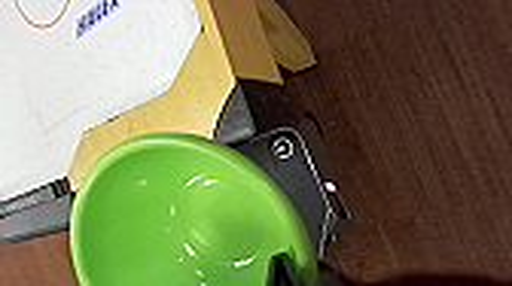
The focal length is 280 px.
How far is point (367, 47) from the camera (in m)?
0.89
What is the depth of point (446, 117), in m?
0.84
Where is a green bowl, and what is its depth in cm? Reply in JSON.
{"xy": [184, 217], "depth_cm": 16.7}
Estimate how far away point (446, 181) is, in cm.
85.8
